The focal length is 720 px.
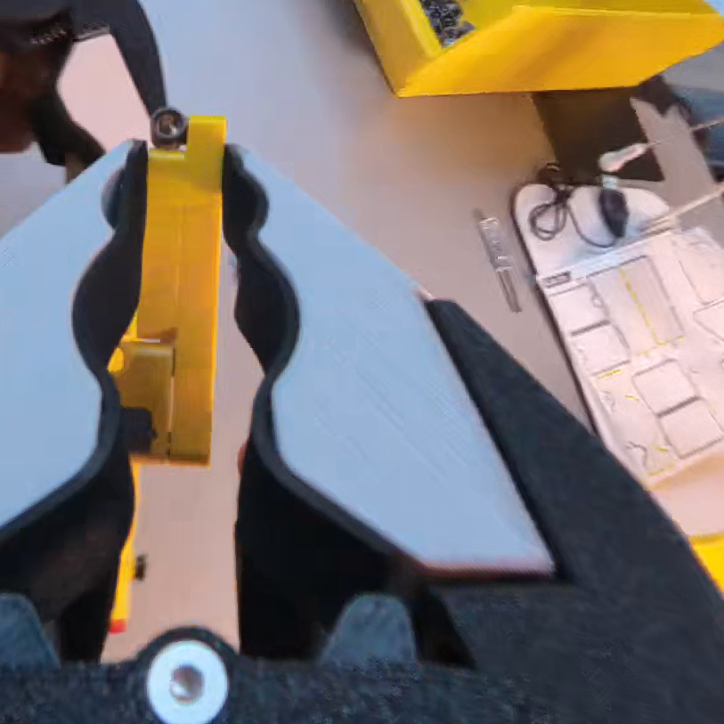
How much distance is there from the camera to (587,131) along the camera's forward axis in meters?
0.569

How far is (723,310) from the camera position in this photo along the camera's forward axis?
0.535 meters

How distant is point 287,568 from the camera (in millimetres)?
81

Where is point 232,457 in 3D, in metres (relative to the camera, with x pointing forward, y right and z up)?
(0.327, -0.060, -0.040)

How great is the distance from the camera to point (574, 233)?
1.678ft

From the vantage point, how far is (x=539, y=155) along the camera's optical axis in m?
0.528

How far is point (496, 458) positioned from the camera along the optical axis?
0.081 meters

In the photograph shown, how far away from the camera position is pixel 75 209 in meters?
0.102

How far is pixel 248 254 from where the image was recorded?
0.336 feet

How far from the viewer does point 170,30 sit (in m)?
0.369
